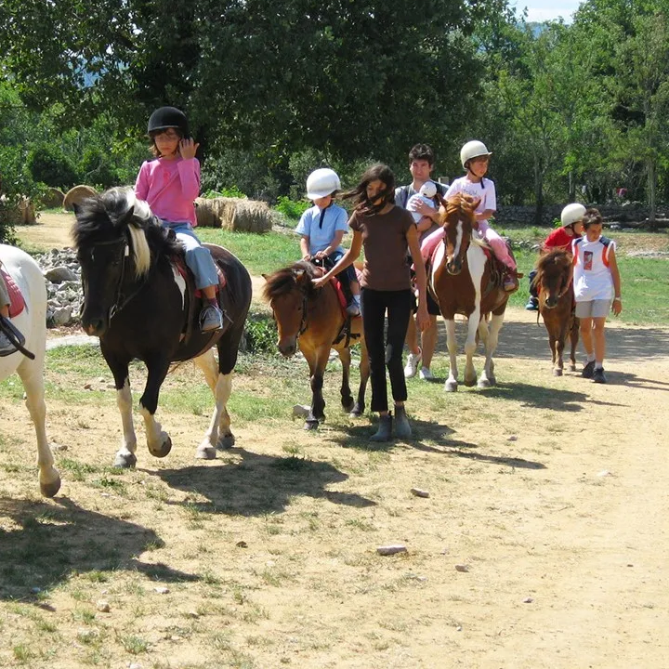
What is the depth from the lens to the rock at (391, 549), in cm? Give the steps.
Edges: (376, 551), (407, 548)
Physical size across the line of sight ~ 18.9 cm
Size in pixels = sqrt((407 - 376)**2 + (551 - 548)**2) = 31 px
Focal length ~ 1070 px
Distance = focal length * physical size / size in pixels = 1070 * 18.9 / 31 = 652.4 cm
